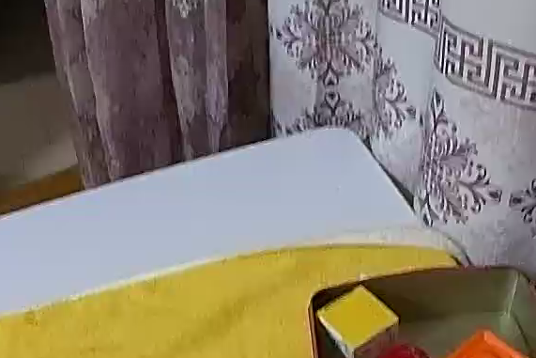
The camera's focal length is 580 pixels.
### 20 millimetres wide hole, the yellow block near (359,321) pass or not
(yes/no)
no

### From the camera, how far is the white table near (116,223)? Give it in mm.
about 594 millimetres

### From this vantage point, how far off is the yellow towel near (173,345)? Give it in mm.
about 472 millimetres

